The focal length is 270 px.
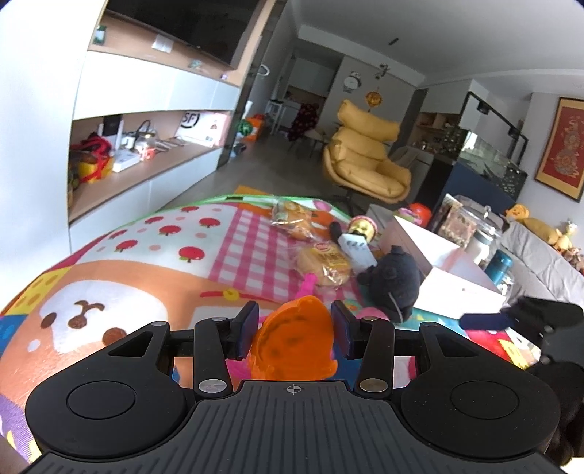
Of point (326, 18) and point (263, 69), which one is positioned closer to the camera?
point (263, 69)

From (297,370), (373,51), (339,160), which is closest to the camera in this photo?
(297,370)

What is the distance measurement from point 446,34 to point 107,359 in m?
4.327

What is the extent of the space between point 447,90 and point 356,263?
4.839 m

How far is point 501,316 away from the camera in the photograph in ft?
0.627

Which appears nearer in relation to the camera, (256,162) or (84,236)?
(84,236)

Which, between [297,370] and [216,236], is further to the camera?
[216,236]

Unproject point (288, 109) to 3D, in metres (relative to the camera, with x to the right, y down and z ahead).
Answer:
(-0.115, -2.749, 5.316)

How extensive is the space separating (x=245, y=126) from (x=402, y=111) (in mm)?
4037

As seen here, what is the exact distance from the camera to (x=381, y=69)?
154.65 inches

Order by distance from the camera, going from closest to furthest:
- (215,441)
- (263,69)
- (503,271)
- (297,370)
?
(215,441) < (297,370) < (503,271) < (263,69)

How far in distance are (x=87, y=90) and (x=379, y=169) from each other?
229.9 cm

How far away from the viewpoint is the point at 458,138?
2.156m

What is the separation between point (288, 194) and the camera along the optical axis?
2399mm

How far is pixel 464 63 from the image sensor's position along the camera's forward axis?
3017mm

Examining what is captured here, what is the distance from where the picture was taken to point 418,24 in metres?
2.629

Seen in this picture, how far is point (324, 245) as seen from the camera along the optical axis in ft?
1.182

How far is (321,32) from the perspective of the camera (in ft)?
14.580

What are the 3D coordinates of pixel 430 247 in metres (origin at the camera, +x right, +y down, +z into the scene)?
(0.295, 0.017, 0.539)

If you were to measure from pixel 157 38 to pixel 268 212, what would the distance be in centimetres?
112.8

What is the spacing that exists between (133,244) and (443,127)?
183.12 inches

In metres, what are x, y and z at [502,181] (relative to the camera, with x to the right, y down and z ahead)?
(2.196, -0.619, 2.207)

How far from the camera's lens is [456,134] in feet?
7.243
